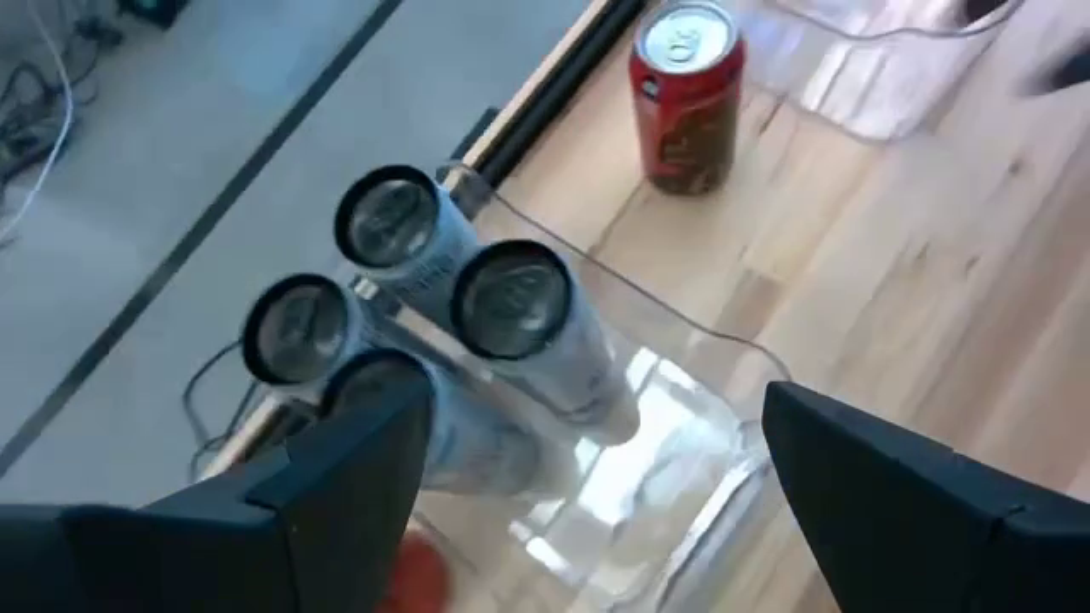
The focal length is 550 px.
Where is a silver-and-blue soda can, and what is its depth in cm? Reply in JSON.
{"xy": [312, 324], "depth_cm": 24.8}
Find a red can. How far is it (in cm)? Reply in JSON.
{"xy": [687, 60], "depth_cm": 29.6}
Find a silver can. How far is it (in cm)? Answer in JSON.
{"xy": [402, 230], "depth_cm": 25.4}
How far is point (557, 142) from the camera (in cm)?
44.4
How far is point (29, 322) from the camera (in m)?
1.71
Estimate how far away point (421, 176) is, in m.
0.26
